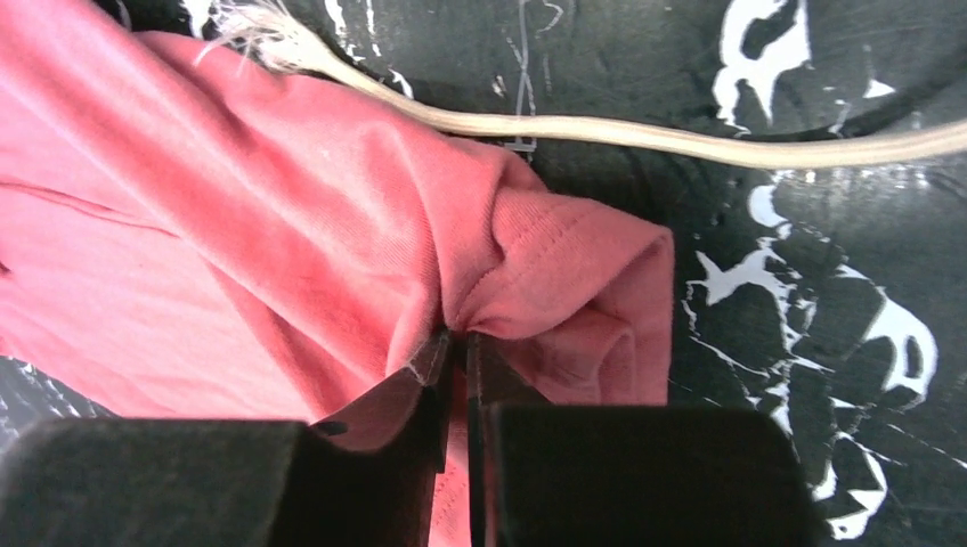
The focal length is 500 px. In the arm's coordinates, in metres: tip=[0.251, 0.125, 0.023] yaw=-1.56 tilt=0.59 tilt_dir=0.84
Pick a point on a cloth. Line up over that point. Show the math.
Cloth: pixel (253, 228)
Going straight down, the gripper lands at: (472, 321)
Offset right in the image ≈ -0.067 m
Offset up in the image ≈ 0.027 m
Image right, in the arm's axes = (cos(yaw), sin(yaw)) = (cos(-1.56), sin(-1.56)) = (0.011, -1.000)
Image up, in the arm's axes = (-sin(yaw), cos(yaw)) = (1.000, 0.011)
Move = offset right * image right + offset up * image up = -0.067 * (0.011, -1.000) + 0.027 * (1.000, 0.011) = (0.026, 0.067) m
Goal = tip + move = (0.251, 0.125) + (0.026, 0.067) = (0.277, 0.192) m
Distance to move = sqrt(0.026^2 + 0.067^2) = 0.072 m
Lined up before the move (within 0.02 m)? 0.072 >= 0.02, so no
